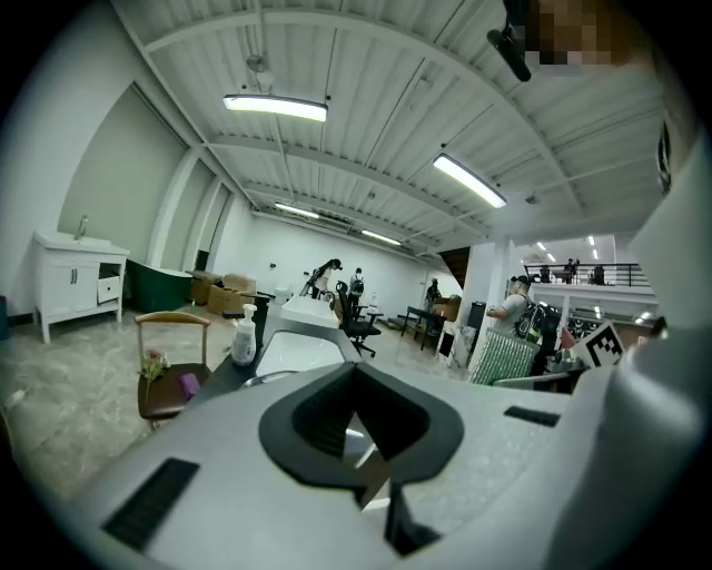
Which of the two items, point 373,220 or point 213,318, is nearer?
point 213,318

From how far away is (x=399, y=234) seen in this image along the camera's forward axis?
4.488 metres

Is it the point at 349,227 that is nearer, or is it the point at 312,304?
the point at 312,304

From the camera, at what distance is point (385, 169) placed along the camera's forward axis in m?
2.384

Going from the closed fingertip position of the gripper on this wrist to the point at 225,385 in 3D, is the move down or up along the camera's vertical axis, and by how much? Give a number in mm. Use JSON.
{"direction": "down", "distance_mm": 190}

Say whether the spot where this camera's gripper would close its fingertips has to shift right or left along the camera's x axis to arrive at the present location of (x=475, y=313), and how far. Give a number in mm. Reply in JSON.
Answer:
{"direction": "right", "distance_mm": 2688}

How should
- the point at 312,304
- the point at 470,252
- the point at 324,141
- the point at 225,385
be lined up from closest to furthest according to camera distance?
the point at 225,385 < the point at 324,141 < the point at 312,304 < the point at 470,252

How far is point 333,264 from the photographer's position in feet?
11.159

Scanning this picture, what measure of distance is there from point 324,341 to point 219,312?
105.09 inches

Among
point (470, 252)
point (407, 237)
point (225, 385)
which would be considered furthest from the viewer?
point (407, 237)

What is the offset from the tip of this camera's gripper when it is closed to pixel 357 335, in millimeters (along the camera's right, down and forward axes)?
(65, 744, 2326)

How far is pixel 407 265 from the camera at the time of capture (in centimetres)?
521.9

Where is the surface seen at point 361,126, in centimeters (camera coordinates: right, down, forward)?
(10.3, -194.4, 163.4)

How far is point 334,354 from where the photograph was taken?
701mm

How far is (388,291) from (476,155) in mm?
4155

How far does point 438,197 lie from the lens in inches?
105.40

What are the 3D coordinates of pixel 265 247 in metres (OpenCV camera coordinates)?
(-2.702, -1.076, 4.786)

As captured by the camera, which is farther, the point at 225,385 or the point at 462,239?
the point at 462,239

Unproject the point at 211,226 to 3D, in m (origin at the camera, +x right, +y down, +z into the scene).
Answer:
(-3.504, -1.394, 3.333)

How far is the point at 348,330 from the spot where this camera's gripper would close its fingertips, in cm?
237.3

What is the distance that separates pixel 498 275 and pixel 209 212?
6.015 m

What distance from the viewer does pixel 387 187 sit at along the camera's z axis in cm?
253.0

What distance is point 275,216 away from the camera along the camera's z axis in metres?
4.692

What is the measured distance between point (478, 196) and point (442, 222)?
4.284 feet

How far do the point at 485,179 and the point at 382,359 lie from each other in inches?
126.32

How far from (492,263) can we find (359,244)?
3631 millimetres

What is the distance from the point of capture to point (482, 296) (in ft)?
10.710
